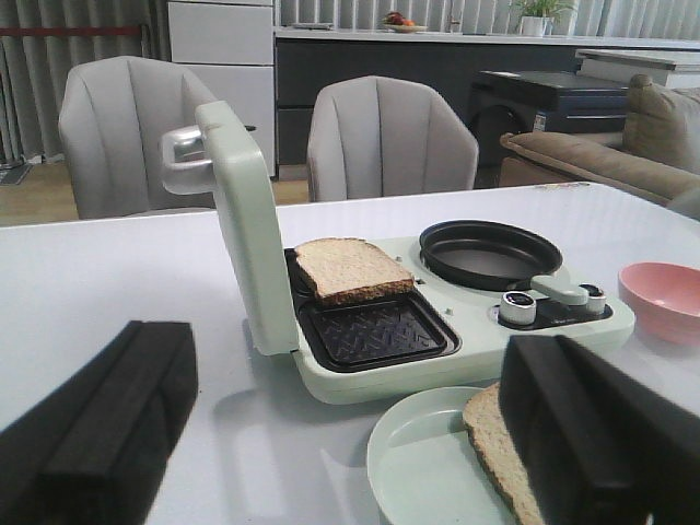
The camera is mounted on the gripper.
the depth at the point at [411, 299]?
Maybe 21.4 inches.
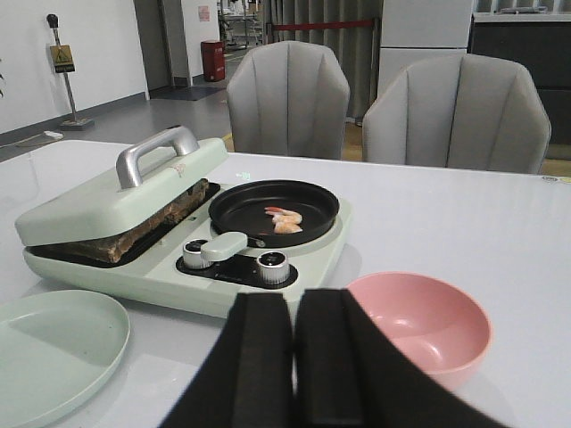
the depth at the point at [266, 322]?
Maybe 3.8 inches.
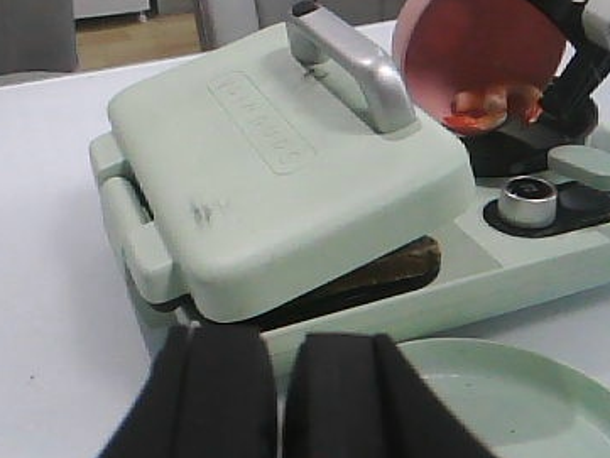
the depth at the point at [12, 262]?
Maybe 23.1 inches.
